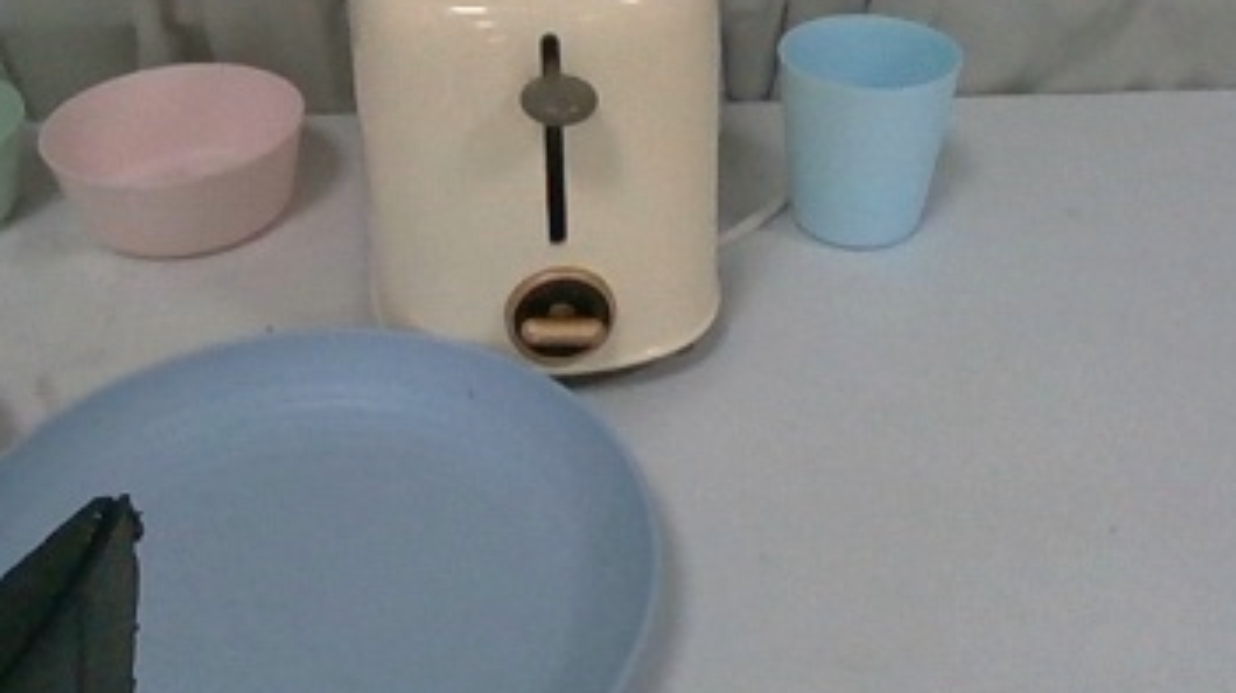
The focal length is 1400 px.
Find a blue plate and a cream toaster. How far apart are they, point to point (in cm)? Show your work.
Blue plate: at (400, 551), depth ≈ 45.4 cm
Cream toaster: at (540, 78), depth ≈ 45.1 cm
Offset in the image plane ≈ 16.0 cm
Depth offset = 45.4 - 45.1 = 0.3 cm
Total distance = sqrt(offset in the image plane^2 + depth offset^2) = sqrt(16.0^2 + 0.3^2) = 16.0 cm
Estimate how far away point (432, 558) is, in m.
0.452
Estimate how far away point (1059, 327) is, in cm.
56.0
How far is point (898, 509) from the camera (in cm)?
47.3
